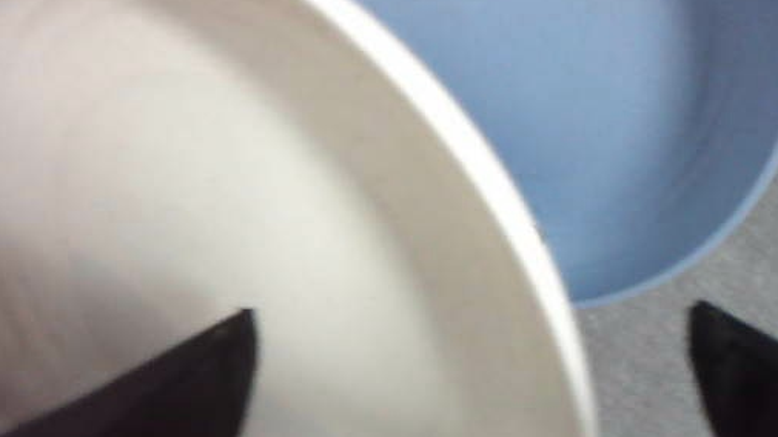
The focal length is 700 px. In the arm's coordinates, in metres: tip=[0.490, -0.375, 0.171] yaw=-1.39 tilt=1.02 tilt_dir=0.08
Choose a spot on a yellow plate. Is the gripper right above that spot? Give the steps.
Yellow plate: pixel (202, 202)
Going straight down, the gripper lands at: (473, 328)
Error right in the image ≈ -0.060 m
Error up in the image ≈ 0.035 m
Image right, in the arm's axes = (cos(yaw), sin(yaw)) = (cos(-1.39), sin(-1.39)) = (0.180, -0.984)
Image up, in the arm's axes = (-sin(yaw), cos(yaw)) = (0.984, 0.180)
Move = error right * image right + error up * image up = -0.060 * (0.180, -0.984) + 0.035 * (0.984, 0.180) = (0.024, 0.065) m
New position = tip + move = (0.490, -0.375) + (0.024, 0.065) = (0.514, -0.310) m
Distance to move = sqrt(0.024^2 + 0.065^2) = 0.069 m
Lined up (within 0.02 m)? 0.069 >= 0.02, so no
